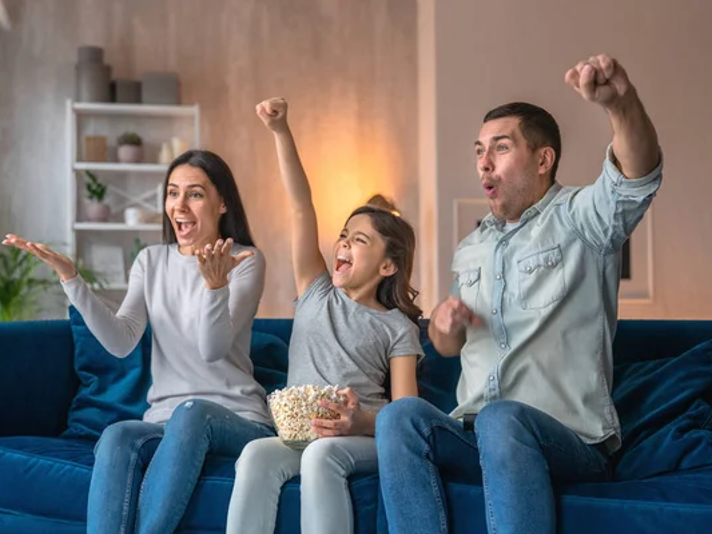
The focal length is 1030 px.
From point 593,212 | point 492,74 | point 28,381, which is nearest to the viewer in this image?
point 593,212

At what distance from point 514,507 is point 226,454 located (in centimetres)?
71

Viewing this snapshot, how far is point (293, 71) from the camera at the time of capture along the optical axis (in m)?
6.24

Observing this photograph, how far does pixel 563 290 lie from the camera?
84.0 inches

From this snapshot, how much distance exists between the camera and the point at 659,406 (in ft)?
7.95

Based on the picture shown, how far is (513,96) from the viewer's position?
5.65m

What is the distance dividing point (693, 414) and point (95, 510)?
54.0 inches

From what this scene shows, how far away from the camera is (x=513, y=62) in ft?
18.5

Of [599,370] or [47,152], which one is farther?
[47,152]

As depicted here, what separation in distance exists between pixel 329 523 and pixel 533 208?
2.62ft

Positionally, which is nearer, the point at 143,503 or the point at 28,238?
the point at 143,503

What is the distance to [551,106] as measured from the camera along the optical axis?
5642mm

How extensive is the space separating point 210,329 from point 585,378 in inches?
32.3

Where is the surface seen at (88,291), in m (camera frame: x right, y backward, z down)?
(-0.62, -2.41, 0.06)

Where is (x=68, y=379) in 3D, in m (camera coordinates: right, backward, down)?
(-0.79, -2.83, 0.31)

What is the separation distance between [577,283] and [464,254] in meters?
0.30

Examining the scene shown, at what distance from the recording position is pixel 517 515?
1815 millimetres

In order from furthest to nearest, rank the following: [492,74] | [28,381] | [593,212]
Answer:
[492,74] > [28,381] > [593,212]

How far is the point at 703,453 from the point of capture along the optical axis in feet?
7.58

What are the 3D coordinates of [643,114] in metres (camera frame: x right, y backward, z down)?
(0.51, -1.84, -0.27)

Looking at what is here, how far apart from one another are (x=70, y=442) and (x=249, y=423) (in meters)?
0.55

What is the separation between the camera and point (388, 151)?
629cm

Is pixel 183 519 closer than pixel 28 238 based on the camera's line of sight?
Yes
